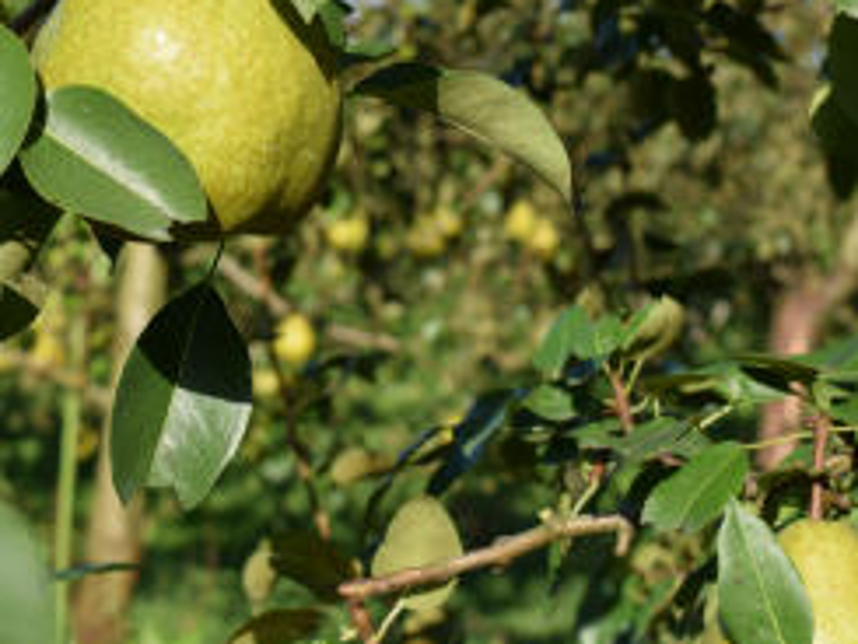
i need the depth for the green leaf at (180, 400)
Measure in mm. About 472 millimetres.
i need the depth for the surface at (232, 8)
Measure in mm. About 428 millimetres.
i need the depth for the surface at (267, 166)
Measure in mm. About 424 millimetres.
i need the depth for the surface at (267, 22)
Measure in mm. About 431 millimetres.
i need the depth for the surface at (285, 127)
Measure in mm. About 426 millimetres.
